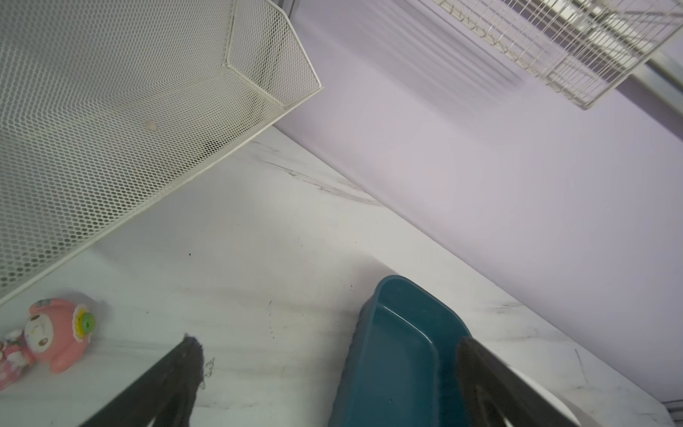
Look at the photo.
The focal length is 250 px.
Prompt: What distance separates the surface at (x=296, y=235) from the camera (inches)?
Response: 15.9 in

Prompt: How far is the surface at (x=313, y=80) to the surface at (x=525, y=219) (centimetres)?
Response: 47.6 cm

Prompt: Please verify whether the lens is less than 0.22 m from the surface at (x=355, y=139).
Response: no

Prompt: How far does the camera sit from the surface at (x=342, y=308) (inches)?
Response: 14.5 in

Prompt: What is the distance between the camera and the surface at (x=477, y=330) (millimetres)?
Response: 476 mm

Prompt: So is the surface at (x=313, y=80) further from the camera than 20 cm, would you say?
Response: yes

